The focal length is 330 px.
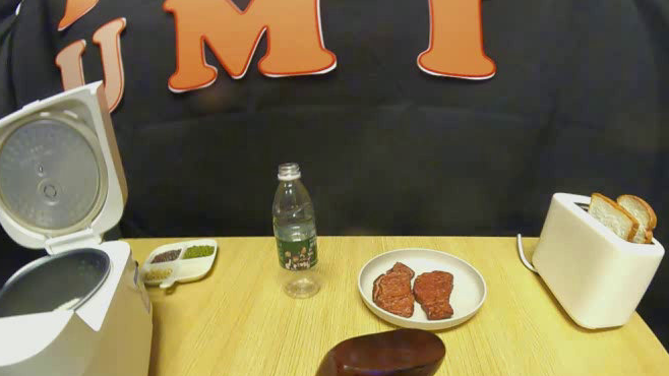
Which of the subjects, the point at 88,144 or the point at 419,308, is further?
the point at 419,308

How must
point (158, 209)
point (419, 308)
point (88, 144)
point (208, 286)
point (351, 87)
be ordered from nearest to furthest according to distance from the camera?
point (88, 144), point (419, 308), point (208, 286), point (351, 87), point (158, 209)

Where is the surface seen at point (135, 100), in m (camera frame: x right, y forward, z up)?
(-0.438, 0.614, 0.254)

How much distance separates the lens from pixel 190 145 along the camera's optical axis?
0.661 metres

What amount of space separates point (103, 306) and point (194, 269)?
33.0 cm

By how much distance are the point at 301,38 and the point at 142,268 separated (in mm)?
602

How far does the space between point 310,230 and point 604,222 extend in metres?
0.444

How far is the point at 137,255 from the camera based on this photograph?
63.2 centimetres

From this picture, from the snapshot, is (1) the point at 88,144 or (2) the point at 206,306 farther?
(2) the point at 206,306

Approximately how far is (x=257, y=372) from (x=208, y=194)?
0.492 meters

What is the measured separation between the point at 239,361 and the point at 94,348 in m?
0.203

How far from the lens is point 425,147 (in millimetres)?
635

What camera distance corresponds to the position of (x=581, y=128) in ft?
1.862

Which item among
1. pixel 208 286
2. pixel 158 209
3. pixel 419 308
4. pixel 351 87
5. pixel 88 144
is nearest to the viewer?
pixel 88 144

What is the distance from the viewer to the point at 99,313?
21.7cm

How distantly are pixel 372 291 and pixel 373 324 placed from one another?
0.238ft

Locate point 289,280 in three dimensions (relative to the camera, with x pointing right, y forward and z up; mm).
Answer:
(-69, 469, -158)

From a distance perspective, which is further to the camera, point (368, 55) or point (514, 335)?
point (368, 55)

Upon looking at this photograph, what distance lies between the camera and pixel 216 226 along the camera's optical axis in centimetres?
73.4

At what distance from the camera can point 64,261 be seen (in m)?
0.335

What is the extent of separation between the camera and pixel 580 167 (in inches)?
23.61

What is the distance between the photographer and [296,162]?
66.7cm

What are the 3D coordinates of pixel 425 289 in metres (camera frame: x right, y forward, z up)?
(0.139, 0.454, -0.169)
